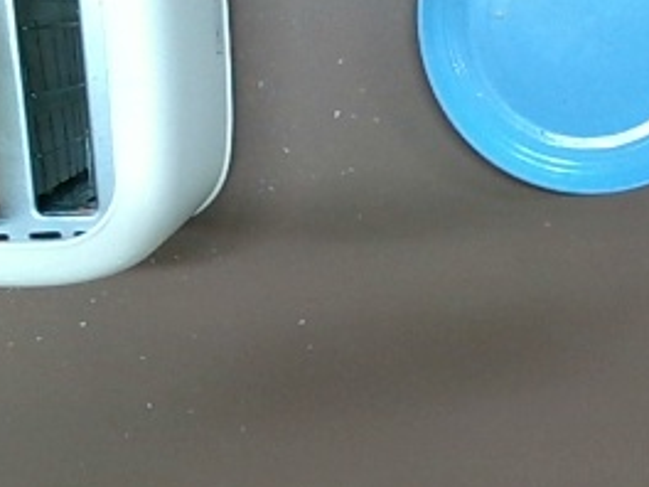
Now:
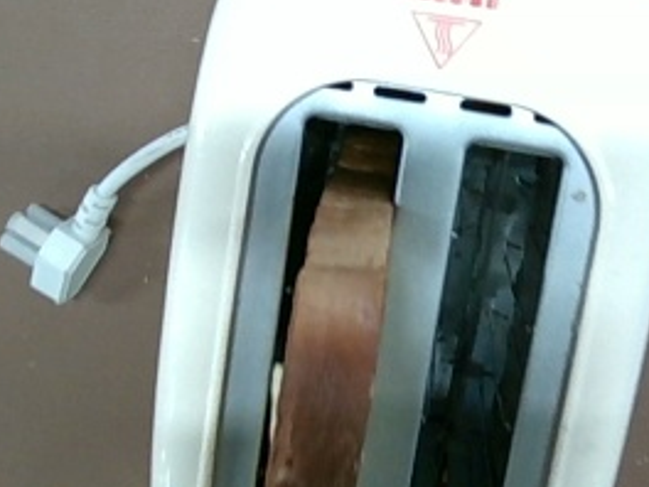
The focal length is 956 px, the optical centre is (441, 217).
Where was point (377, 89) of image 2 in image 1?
out of view
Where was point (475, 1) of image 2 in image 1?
out of view
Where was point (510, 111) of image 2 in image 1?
out of view
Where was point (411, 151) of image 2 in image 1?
out of view
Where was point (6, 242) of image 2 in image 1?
out of view
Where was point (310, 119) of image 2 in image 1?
out of view
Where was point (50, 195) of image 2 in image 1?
out of view
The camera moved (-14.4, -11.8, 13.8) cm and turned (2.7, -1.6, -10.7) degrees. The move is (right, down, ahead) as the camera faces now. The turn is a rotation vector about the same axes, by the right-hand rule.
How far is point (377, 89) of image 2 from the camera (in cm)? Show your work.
Same point in image 1: out of view, so can't triangulate
Depth ≈ 24.3 cm
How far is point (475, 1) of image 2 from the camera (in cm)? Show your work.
Same point in image 1: out of view, so can't triangulate
Depth ≈ 23.2 cm
